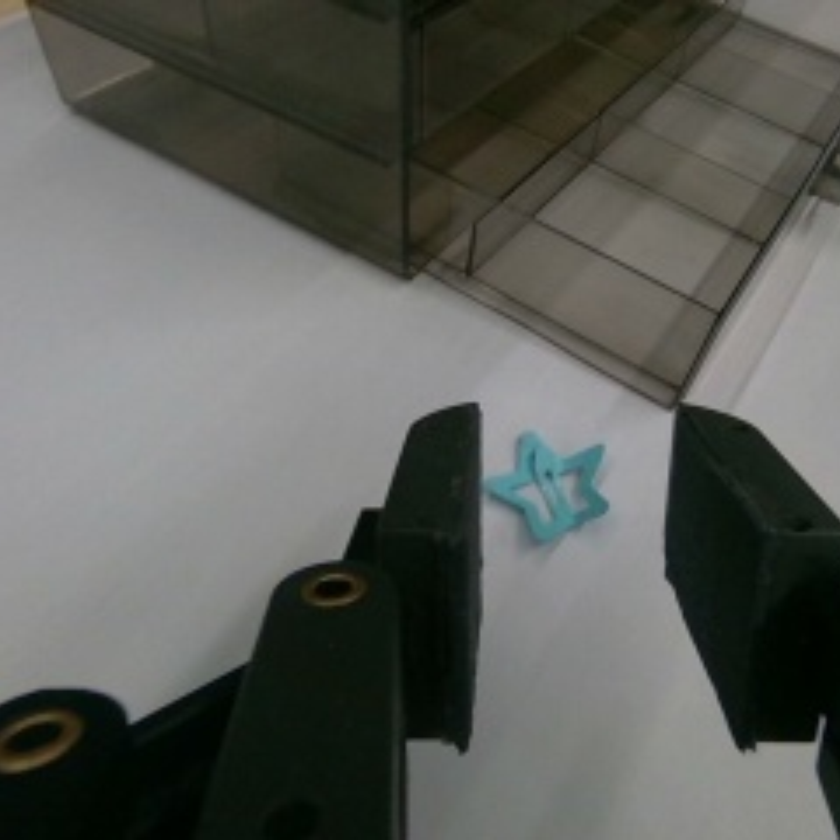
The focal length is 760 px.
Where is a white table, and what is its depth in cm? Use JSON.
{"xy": [33, 383], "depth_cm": 17.3}
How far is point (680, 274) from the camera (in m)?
0.223
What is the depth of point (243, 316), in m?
0.193
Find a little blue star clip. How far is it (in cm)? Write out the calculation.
Location: (551, 484)
Edge pixels: (517, 442), (594, 519)
Size in pixels = sqrt((594 - 517)^2 + (519 - 442)^2) = 109 px
Actual size ≈ 2.5 cm
Distance = focal length * actual size / size in pixels = 760 * 2.5 / 109 = 17.4 cm
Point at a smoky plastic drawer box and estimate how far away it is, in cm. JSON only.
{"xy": [505, 120], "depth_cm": 25.6}
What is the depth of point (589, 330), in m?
0.196
